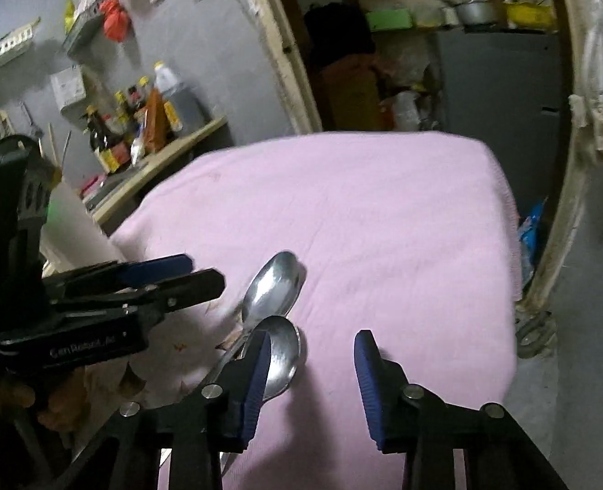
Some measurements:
How far from the camera would you say point (376, 383) is in mm? No need to be exact. Number only.
80
how much farther is point (488, 60) compared to point (249, 300)
In mm, please. No need to be exact. Number only.
406
How far into the scene is point (519, 160), counting from the camera in mm? No need to be exact. Number only.
740
Point (342, 199) closer than point (139, 147)?
yes
Give me the range from the camera to point (135, 163). In mm, please. No need to be exact. Number only.
732
